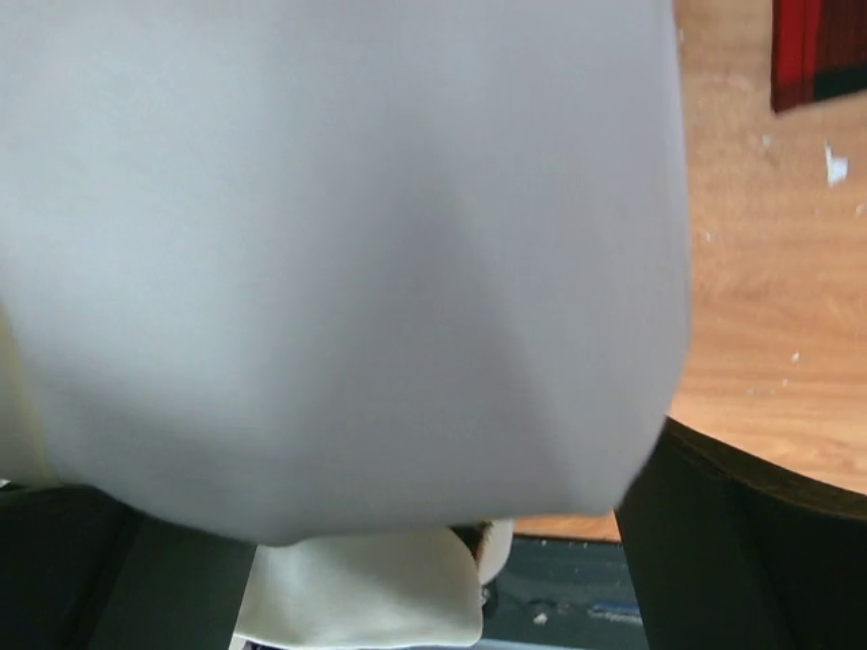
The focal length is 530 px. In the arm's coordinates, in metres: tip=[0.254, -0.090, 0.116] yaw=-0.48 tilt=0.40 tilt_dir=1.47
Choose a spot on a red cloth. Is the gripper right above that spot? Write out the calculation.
Red cloth: pixel (820, 34)
Spot straight below the gripper: (480, 261)
Gap right in the picture: about 0.110 m
Gap up in the picture: about 0.092 m
Picture right, in the arm's axes = (cos(yaw), sin(yaw)) = (cos(-0.48), sin(-0.48)) = (0.887, -0.462)
Picture up, in the arm's axes = (-sin(yaw), cos(yaw)) = (0.462, 0.887)
Move = gap right * picture right + gap up * picture up = 0.110 * (0.887, -0.462) + 0.092 * (0.462, 0.887) = (0.140, 0.031) m
Target = tip + move = (0.254, -0.090) + (0.140, 0.031) = (0.394, -0.059) m
Distance to move = sqrt(0.140^2 + 0.031^2) = 0.143 m
Lined up (within 0.02 m)? 0.143 >= 0.02, so no
